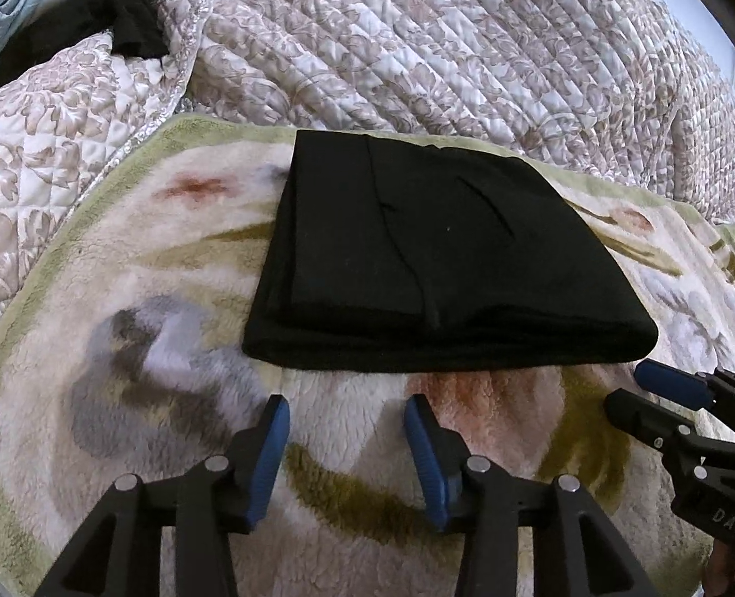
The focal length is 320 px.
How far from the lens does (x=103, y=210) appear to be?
0.538 feet

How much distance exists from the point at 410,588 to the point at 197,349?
0.404 feet

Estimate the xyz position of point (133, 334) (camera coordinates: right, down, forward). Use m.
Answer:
(-0.107, 0.015, 0.116)

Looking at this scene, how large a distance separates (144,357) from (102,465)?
0.051m

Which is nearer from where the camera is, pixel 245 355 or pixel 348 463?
pixel 348 463

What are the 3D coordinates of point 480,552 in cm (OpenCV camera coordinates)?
(2.4, 4.9, 4.5)

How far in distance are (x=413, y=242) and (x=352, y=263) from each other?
3.6cm

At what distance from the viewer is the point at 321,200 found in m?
0.163

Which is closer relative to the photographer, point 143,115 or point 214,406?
point 214,406

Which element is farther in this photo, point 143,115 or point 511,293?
point 143,115

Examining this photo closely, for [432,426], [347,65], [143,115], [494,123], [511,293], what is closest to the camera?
[432,426]

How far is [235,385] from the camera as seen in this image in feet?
0.373

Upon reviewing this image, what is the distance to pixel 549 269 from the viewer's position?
0.139 m

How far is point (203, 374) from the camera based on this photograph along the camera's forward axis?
0.370ft

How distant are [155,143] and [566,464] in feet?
1.293

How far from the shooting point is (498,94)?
0.330 meters

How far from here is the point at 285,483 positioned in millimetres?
93

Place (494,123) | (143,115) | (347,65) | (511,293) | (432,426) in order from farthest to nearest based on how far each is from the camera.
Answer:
(494,123), (347,65), (143,115), (511,293), (432,426)

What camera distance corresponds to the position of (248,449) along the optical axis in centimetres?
7.8

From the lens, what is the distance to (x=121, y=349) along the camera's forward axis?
110mm

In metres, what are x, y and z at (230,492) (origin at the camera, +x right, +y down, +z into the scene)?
(-0.034, 0.049, 0.063)

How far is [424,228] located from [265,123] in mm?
306

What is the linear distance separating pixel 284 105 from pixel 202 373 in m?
0.349
